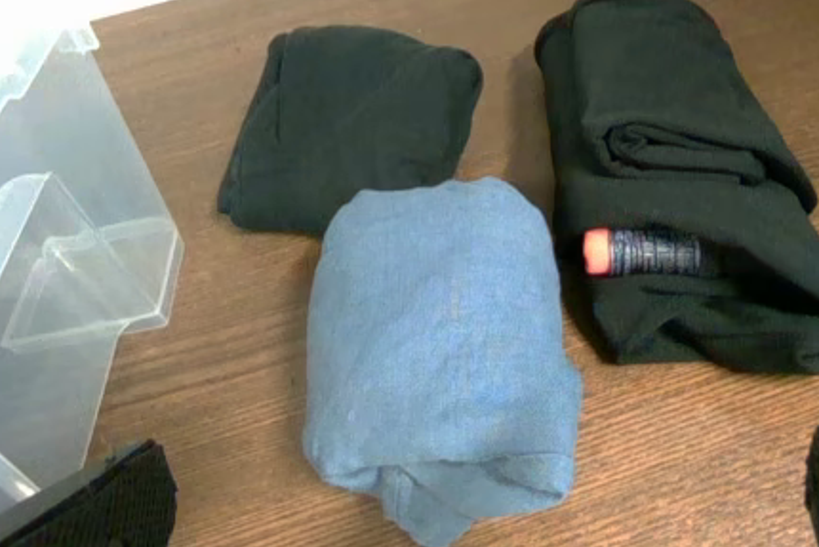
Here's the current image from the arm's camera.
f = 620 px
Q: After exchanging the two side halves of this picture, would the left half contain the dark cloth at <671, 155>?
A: yes
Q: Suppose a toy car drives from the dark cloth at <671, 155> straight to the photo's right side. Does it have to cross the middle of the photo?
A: no
